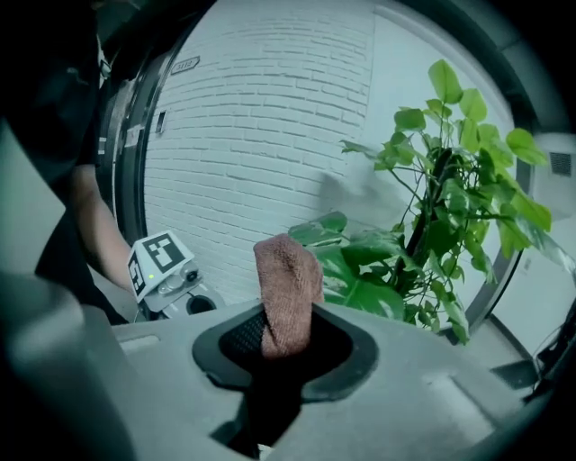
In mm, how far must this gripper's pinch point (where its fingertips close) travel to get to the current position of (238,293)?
900

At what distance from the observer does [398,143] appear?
33.1 cm

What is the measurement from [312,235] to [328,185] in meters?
0.333

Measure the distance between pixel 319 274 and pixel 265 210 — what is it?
600 mm

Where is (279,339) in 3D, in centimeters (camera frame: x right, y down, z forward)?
(-0.7, 7.2, 7.5)

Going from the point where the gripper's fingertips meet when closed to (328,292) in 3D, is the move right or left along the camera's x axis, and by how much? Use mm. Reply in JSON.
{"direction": "right", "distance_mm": 69}

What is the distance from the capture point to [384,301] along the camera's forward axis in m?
0.186

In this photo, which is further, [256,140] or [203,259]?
[203,259]

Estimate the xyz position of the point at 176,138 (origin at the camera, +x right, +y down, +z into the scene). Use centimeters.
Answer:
(-66.9, -54.4, 57.5)

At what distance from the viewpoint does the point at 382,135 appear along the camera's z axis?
1.646 ft

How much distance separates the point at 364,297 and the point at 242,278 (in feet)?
2.517

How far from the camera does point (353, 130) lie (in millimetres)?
517

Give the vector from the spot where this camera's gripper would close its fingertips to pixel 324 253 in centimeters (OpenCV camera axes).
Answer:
(7.3, -0.8, 14.8)

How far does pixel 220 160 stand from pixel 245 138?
0.553ft

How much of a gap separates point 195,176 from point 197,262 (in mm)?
557

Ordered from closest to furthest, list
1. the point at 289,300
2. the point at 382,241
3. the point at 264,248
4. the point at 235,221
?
the point at 289,300 → the point at 264,248 → the point at 382,241 → the point at 235,221

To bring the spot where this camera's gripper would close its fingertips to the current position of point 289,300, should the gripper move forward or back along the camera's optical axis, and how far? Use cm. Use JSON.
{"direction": "back", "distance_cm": 2.4}

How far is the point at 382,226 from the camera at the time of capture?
63.0cm

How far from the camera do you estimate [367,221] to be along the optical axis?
63.4cm

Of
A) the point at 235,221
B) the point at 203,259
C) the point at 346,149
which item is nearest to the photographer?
the point at 346,149

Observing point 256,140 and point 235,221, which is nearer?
point 256,140

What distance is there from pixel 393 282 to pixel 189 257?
51.2 cm

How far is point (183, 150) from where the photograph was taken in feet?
1.963

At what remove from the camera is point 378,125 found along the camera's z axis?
49.0 centimetres

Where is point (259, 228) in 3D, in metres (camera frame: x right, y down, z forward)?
(-0.157, -0.009, 0.698)

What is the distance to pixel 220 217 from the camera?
2.295 ft
